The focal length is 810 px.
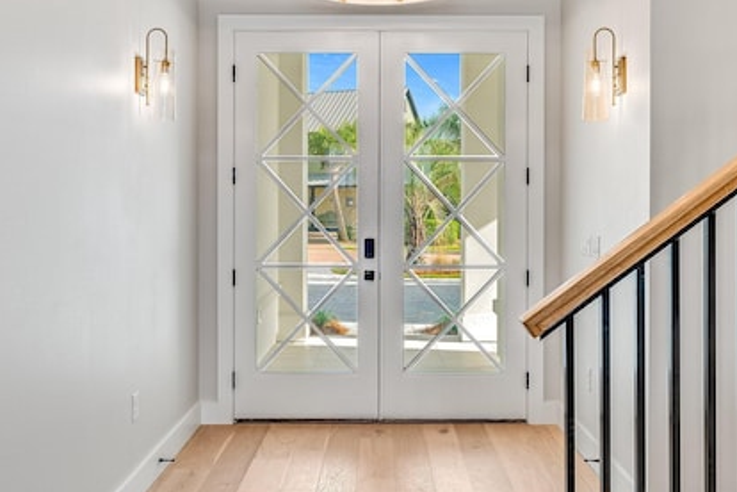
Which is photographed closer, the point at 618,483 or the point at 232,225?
the point at 618,483

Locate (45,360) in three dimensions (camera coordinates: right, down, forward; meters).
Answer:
(-0.95, 0.34, 2.43)

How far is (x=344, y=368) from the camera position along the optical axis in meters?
4.51

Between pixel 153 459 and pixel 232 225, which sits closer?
pixel 153 459

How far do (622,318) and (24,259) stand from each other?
7.75 feet

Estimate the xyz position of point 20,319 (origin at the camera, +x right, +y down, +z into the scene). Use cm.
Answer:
(-96, 20, 226)

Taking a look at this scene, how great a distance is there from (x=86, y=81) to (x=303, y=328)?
83.1 inches

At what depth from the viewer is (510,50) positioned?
438cm

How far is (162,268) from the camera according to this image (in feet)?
12.4

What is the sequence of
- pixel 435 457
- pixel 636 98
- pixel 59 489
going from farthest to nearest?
pixel 435 457, pixel 636 98, pixel 59 489

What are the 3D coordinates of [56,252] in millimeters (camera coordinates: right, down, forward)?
(-956, 18, 2507)

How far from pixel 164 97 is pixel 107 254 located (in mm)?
838

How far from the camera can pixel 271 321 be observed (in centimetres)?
450

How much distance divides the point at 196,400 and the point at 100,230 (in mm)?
1777

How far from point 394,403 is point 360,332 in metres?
0.43

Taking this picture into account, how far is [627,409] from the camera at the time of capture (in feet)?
11.3

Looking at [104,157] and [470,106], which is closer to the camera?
[104,157]

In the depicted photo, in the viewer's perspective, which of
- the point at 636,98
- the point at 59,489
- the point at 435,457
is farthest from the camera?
the point at 435,457

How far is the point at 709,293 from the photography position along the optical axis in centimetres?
163

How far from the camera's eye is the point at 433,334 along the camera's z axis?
14.7 feet

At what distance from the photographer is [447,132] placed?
4422mm

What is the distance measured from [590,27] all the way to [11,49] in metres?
2.65

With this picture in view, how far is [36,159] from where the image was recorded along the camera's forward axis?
235 centimetres
